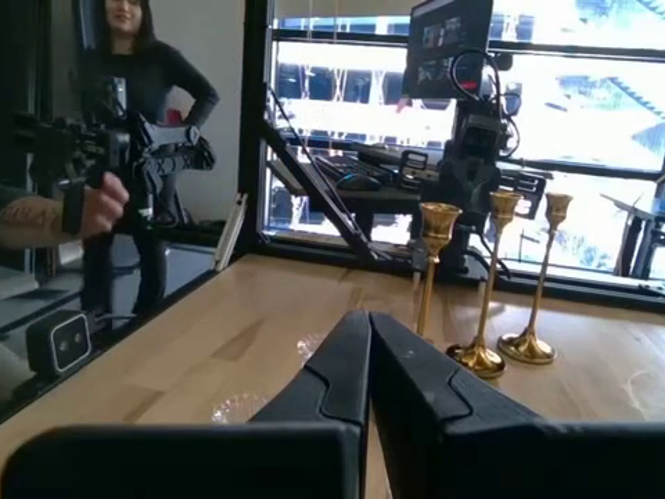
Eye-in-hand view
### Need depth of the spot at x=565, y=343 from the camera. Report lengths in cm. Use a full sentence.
Along the camera's viewing axis, the spot at x=565, y=343 is 57.1 cm out.

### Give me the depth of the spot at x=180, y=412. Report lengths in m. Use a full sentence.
The spot at x=180, y=412 lies at roughly 0.376 m from the camera.

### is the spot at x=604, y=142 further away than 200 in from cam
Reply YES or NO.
NO

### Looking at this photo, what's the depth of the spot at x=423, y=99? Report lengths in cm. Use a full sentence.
The range from the camera to the spot at x=423, y=99 is 152.6 cm.

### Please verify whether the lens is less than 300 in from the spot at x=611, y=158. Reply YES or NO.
YES

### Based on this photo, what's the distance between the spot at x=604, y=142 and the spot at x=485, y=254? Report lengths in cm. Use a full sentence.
The Euclidean distance from the spot at x=604, y=142 to the spot at x=485, y=254 measures 319.0 cm.

